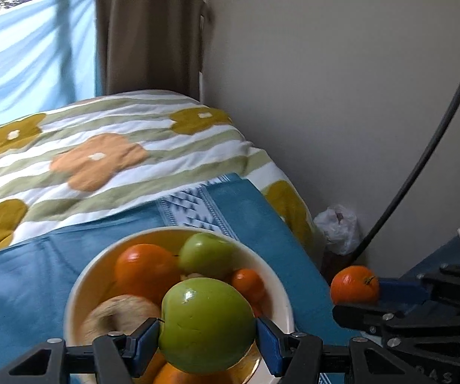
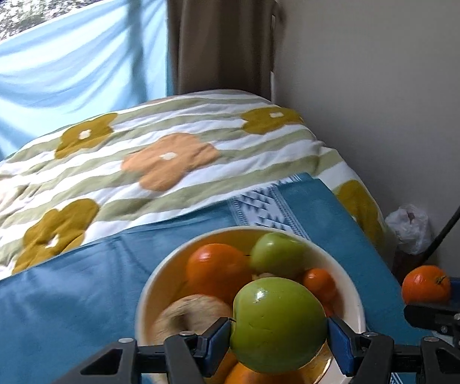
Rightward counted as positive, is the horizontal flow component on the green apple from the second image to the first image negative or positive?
Negative
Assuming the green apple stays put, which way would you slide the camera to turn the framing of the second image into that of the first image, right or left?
Right
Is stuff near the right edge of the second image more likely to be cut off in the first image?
No
